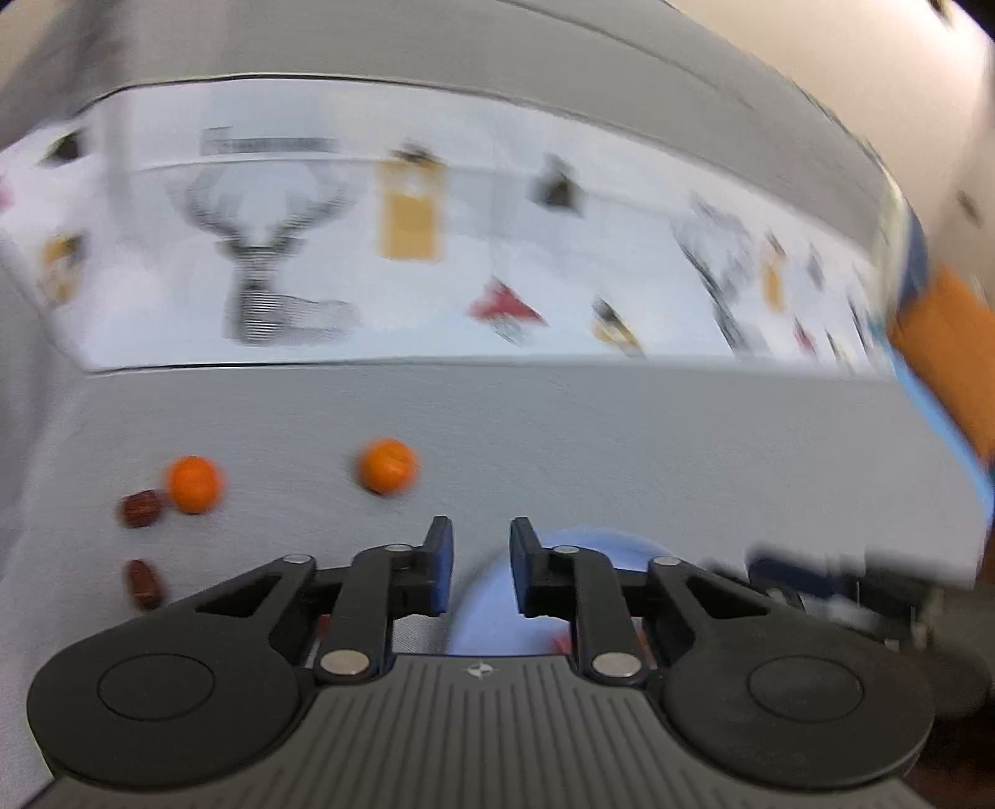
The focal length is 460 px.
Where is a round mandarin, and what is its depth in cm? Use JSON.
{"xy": [387, 466], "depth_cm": 30.2}
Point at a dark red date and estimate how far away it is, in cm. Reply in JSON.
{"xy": [142, 508], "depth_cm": 22.5}
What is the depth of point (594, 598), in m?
0.082
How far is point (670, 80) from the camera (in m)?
0.467
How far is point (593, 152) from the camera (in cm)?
48.7
